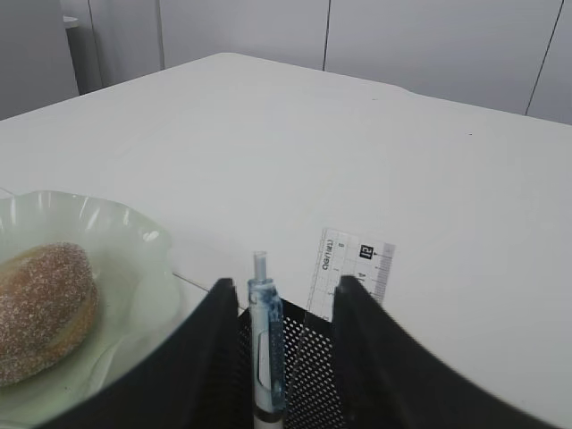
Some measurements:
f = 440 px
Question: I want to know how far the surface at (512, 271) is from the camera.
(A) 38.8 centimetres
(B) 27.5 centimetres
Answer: A

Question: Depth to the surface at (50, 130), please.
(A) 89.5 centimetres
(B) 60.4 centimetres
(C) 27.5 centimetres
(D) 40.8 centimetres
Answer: B

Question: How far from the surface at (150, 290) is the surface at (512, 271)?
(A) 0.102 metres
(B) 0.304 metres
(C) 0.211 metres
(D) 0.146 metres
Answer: B

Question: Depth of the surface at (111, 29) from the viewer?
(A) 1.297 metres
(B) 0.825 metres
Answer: A

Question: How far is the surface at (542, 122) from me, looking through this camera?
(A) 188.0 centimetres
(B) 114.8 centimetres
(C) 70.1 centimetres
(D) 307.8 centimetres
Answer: C

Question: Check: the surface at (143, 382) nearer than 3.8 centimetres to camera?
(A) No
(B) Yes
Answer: A

